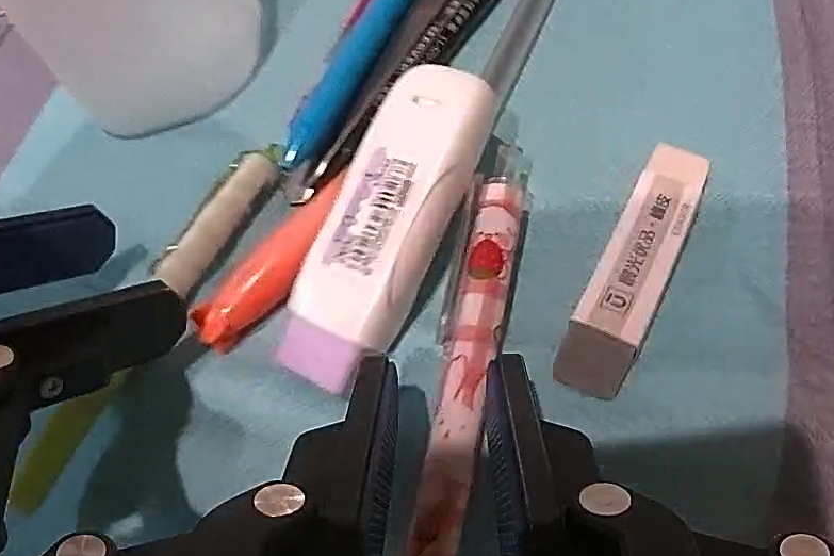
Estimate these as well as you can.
| the eraser at (x=612, y=315) breadth | 16 mm |
| the pink patterned pen at (x=471, y=334) depth | 137 mm |
